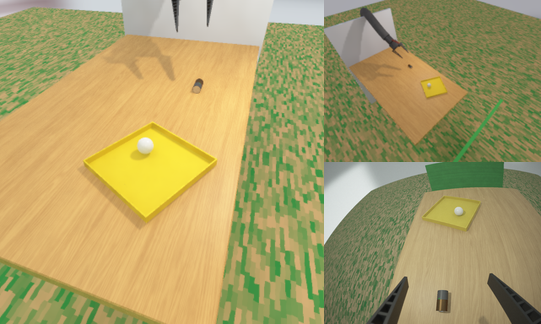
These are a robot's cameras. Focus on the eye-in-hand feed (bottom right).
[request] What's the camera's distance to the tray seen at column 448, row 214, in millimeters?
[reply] It's about 436 millimeters away.
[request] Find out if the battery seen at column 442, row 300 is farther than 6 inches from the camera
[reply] yes
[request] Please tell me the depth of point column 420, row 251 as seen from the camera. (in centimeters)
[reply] The camera is 35.1 centimeters from point column 420, row 251.
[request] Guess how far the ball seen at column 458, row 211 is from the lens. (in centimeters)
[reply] It's about 39.0 centimeters away.
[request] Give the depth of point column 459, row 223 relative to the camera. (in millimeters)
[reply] Looks like 387 millimeters.
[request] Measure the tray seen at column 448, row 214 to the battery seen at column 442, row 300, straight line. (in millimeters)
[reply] 338 millimeters or so.
